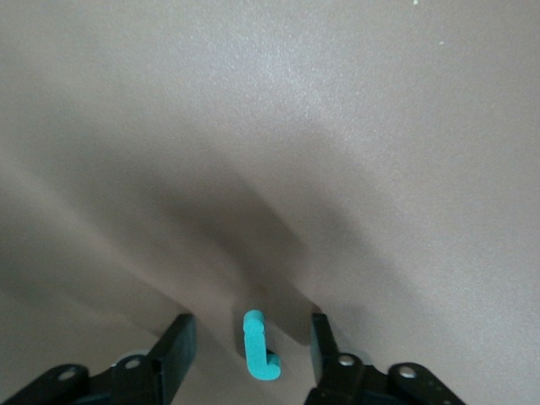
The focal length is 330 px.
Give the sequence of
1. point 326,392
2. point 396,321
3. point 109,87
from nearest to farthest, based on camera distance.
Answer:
point 326,392, point 109,87, point 396,321

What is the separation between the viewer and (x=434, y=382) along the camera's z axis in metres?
0.100

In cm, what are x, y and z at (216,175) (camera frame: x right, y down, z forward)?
(-2.3, -1.3, 13.6)

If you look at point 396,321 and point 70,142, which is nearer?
point 70,142

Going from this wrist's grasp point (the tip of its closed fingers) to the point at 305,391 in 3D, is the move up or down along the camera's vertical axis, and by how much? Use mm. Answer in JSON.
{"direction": "down", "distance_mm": 29}

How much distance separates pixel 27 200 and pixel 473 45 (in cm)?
19.2

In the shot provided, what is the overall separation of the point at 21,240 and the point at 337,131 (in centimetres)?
14.2

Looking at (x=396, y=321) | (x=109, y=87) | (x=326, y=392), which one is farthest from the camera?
(x=396, y=321)

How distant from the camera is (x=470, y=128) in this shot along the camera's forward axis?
0.135 m

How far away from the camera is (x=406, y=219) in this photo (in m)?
0.143

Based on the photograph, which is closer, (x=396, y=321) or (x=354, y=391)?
(x=354, y=391)

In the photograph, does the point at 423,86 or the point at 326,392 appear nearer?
the point at 326,392

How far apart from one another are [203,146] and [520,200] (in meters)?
0.139

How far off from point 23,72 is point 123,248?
0.257 ft

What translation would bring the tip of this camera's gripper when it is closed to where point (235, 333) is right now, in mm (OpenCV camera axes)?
(-7, -3, -12)

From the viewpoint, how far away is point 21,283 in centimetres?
14.4

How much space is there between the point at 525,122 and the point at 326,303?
11.4 centimetres

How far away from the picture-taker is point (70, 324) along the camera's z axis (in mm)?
149

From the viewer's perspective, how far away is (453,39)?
127mm

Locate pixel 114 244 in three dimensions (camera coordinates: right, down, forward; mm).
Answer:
(-69, 16, 141)

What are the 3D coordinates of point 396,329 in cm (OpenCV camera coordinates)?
(5.9, 5.9, 15.5)

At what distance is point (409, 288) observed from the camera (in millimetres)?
150

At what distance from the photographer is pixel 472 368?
16.1 cm

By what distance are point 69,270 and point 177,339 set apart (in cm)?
5.8

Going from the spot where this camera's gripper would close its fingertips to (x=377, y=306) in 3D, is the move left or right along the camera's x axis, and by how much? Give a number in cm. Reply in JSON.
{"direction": "right", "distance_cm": 5.9}

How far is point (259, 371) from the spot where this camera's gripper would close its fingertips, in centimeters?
2.1

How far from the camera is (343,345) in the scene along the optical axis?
156 millimetres
